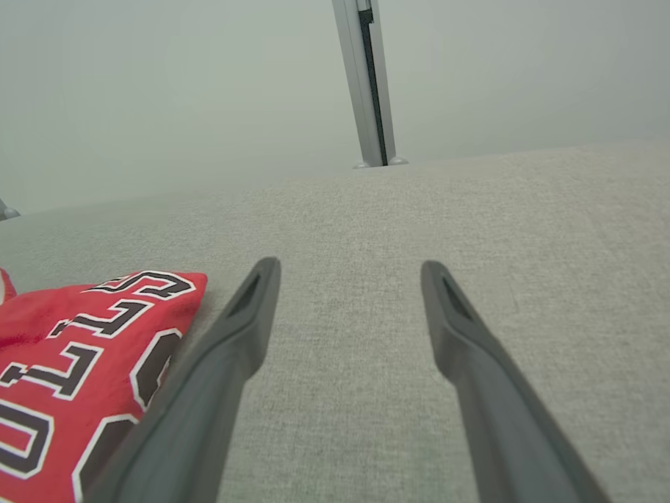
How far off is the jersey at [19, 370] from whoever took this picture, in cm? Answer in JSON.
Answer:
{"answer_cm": 19.0}
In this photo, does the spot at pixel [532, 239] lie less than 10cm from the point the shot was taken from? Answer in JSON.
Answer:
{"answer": false}
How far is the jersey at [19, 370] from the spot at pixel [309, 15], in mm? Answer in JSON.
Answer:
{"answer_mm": 587}
